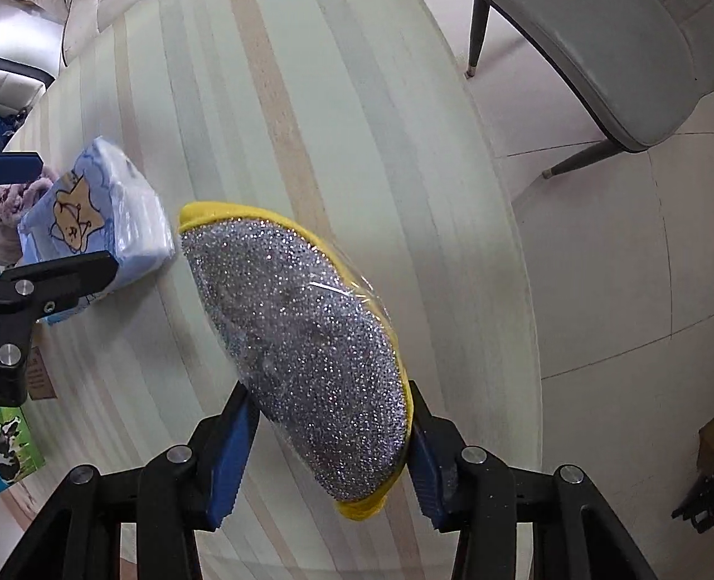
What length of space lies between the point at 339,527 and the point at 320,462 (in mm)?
126

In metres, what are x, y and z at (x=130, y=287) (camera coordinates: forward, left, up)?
(0.167, 0.130, 0.002)

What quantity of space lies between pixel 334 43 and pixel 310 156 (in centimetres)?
5.6

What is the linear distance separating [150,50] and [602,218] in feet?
3.332

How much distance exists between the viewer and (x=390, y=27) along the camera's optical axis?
118mm

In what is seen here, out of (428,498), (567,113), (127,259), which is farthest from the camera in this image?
(567,113)

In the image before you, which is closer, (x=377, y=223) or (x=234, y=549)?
(x=377, y=223)

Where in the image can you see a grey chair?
(607,23)

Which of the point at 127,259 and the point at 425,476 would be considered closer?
the point at 425,476

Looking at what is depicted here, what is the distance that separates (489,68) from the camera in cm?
74.5

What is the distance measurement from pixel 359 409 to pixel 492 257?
82 millimetres

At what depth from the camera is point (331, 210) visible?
0.455 feet

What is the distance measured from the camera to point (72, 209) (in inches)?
5.11

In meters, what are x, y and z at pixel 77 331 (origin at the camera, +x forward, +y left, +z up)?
(0.185, 0.200, -0.029)

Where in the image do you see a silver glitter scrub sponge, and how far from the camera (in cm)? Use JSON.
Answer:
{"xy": [305, 335], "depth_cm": 8.5}

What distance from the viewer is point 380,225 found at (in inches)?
5.36

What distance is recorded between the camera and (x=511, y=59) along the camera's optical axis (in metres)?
0.724

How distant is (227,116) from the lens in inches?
5.45

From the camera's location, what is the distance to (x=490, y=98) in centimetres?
76.5
